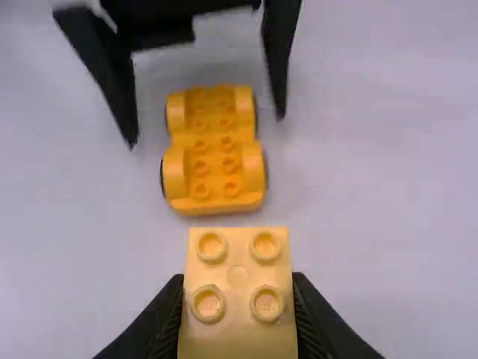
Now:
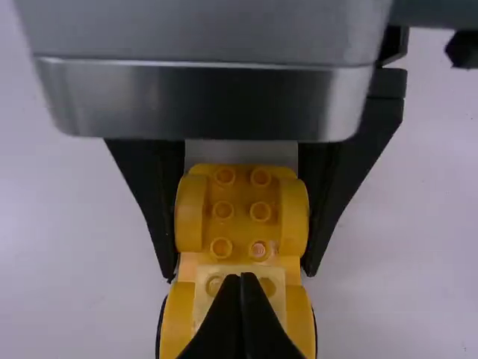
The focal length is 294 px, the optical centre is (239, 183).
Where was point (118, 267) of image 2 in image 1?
[129, 176]
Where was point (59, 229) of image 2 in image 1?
[86, 161]
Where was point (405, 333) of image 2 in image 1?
[332, 189]
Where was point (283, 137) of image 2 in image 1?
moved
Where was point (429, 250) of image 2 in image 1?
[344, 142]
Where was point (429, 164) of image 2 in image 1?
[339, 95]
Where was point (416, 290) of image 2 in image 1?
[337, 165]
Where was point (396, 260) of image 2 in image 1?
[321, 150]
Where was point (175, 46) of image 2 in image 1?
moved
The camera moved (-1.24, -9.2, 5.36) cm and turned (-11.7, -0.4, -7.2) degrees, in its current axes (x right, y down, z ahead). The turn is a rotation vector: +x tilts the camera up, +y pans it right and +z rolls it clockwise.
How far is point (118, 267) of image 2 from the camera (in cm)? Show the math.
Match in image 1: (129, 176)
Lens distortion: small
Corrected for the turn = (129, 176) rotated by (11.7, 0.4, 7.2) degrees = (134, 101)
Disparity in y = 101 - 267 = -166 px
Pixels from centre = 101 - 183 = -82 px
Depth = (focal length * move down - pixels from centre * move ahead) / disparity = (294 * (-9.2) - (-82) * 5.36) / (-166) = (-2704.8 - (-439.52)) / (-166) = -2265.28 / (-166) = 13.6 cm
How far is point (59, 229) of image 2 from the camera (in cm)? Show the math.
Match in image 1: (86, 161)
Lens distortion: small
Corrected for the turn = (86, 161) rotated by (11.7, 0.4, 7.2) degrees = (90, 79)
Disparity in y = 79 - 229 = -150 px
Pixels from centre = 79 - 183 = -104 px
Depth = (focal length * move down - pixels from centre * move ahead) / disparity = (294 * (-9.2) - (-104) * 5.36) / (-150) = (-2704.8 - (-557.44)) / (-150) = -2147.36 / (-150) = 14.3 cm
